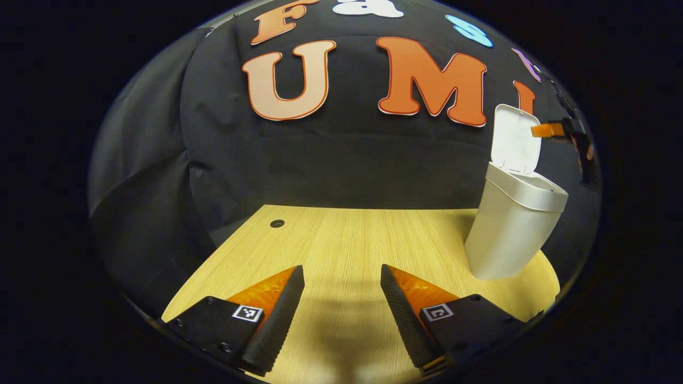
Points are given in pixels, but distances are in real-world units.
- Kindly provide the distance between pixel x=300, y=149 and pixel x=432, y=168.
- 43.4 cm.
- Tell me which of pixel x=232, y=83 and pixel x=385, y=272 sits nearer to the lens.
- Pixel x=385, y=272.
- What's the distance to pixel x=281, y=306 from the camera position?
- 7.9 cm.
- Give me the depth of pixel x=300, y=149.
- 51.7 cm.
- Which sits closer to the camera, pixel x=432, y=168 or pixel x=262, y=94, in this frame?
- Pixel x=262, y=94.
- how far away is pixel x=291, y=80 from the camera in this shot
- 38.7 cm.
